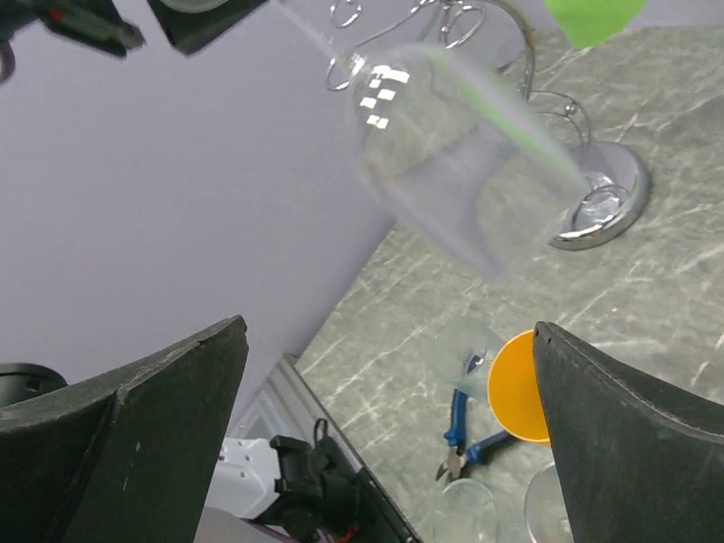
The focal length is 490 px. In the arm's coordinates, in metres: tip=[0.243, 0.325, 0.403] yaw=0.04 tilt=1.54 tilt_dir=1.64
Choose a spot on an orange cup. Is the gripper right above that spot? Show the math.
Orange cup: at (511, 378)
Going straight down, the gripper lands at: (696, 525)
Gap right in the image ≈ -0.073 m
Gap up in the image ≈ 0.093 m
Image right, in the arm's axes = (cos(yaw), sin(yaw)) = (cos(0.04), sin(0.04)) = (0.999, 0.040)
Image up, in the arm's axes = (-sin(yaw), cos(yaw)) = (-0.040, 0.999)
Move = gap right × image right + gap up × image up = -0.073 × (0.999, 0.040) + 0.093 × (-0.040, 0.999) = (-0.077, 0.090) m
New position = tip + move = (0.243, 0.325) + (-0.077, 0.090) = (0.166, 0.415) m
Distance to move = √((-0.077)² + 0.090²) = 0.118 m
Lined up (within 0.02 m)? 0.118 ≥ 0.02, so no
